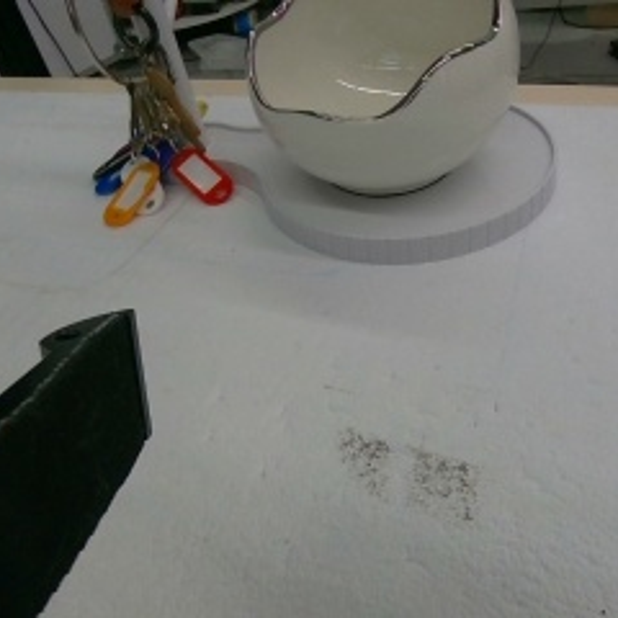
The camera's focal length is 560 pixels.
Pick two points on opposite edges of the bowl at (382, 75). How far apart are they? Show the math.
Actual size ~ 12.3 cm
Opposite edges: (251, 97), (511, 97)
Apparent size = 511 - 251 = 260 px
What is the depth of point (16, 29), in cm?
123.5
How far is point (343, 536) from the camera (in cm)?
17.8
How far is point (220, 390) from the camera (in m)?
0.230
